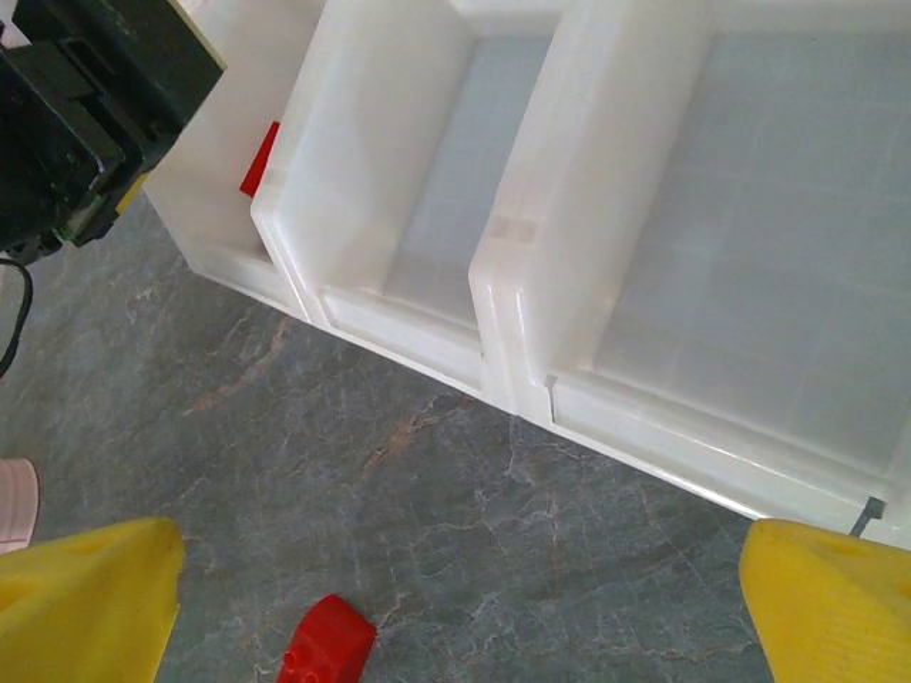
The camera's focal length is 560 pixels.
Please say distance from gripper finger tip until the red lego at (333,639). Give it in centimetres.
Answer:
20.0 centimetres
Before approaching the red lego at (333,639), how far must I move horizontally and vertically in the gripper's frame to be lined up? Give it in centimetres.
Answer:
5.9 centimetres to the left; 16.3 centimetres down
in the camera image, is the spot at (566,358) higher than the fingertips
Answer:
yes
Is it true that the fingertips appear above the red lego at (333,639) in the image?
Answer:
yes
